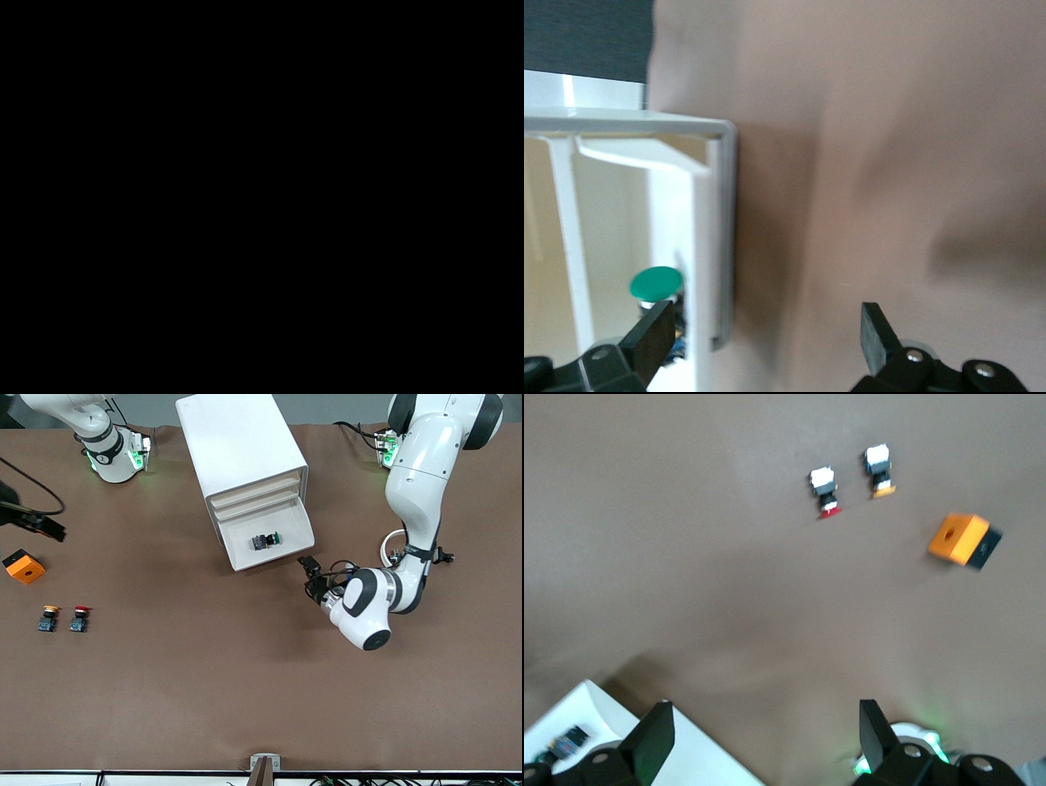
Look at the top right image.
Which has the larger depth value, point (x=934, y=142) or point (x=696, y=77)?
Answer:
point (x=696, y=77)
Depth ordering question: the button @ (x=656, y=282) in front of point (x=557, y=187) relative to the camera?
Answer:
no
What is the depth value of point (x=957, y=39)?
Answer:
about 0.145 metres
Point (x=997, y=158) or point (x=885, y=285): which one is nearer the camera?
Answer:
point (x=997, y=158)
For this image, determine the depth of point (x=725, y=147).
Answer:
about 0.332 metres
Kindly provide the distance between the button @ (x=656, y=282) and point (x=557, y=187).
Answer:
about 0.130 metres
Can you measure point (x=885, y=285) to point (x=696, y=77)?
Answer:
about 0.372 metres
